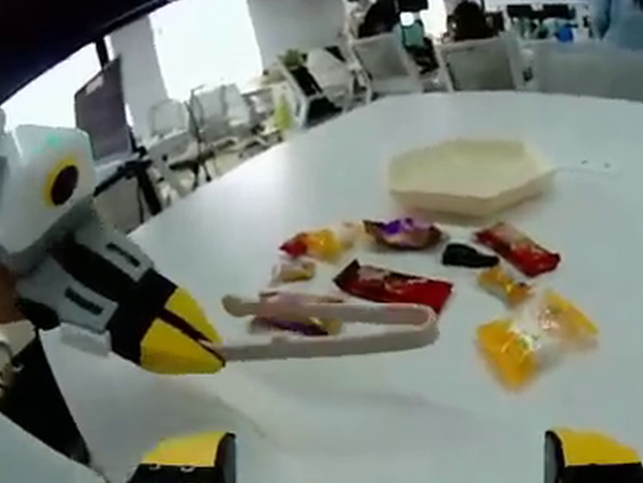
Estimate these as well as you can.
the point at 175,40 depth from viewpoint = 4297 mm
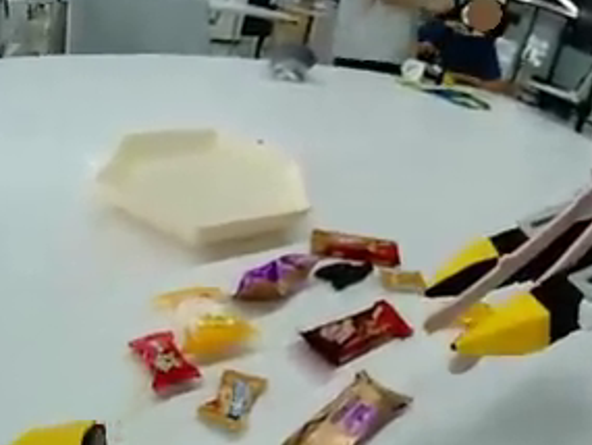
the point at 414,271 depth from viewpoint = 394 mm
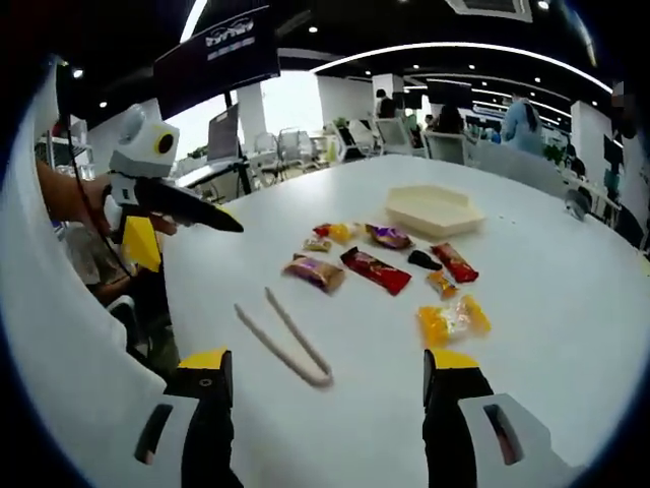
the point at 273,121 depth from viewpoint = 4185 mm
